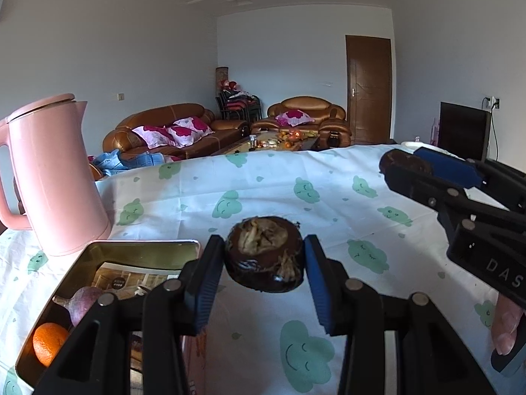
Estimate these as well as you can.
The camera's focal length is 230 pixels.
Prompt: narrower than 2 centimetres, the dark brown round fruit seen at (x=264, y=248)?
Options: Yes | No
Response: No

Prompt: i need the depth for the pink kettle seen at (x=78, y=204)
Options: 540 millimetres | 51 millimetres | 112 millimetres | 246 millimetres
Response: 246 millimetres

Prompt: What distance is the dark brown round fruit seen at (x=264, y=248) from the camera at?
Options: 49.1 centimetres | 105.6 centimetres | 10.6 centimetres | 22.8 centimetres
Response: 10.6 centimetres

